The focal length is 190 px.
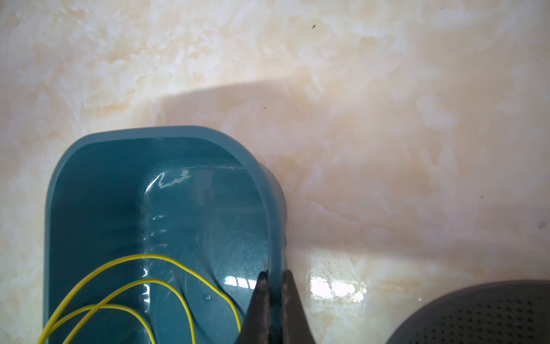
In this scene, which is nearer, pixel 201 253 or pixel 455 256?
pixel 455 256

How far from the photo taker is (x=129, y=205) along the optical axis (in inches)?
6.69

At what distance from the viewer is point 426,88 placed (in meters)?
0.125

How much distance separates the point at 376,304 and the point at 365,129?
0.114 metres

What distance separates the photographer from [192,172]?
0.168m

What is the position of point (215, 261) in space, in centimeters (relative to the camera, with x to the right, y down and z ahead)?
(-4.9, 6.9, 16.2)

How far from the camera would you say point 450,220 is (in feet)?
0.398

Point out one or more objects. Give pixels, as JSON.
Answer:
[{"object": "tray", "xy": [178, 130]}, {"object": "yellow wire", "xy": [149, 256]}]

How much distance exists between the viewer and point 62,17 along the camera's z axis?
22.6 centimetres

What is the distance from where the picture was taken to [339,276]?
0.139m

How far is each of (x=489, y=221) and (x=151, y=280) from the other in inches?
10.07

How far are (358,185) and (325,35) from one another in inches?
4.18

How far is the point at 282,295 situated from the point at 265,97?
0.130m

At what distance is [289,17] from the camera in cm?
15.0

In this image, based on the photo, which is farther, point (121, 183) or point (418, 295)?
point (121, 183)

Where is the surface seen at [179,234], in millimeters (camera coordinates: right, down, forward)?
(-84, 52, 172)

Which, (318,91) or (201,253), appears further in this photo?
(201,253)

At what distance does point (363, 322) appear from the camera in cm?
13.5
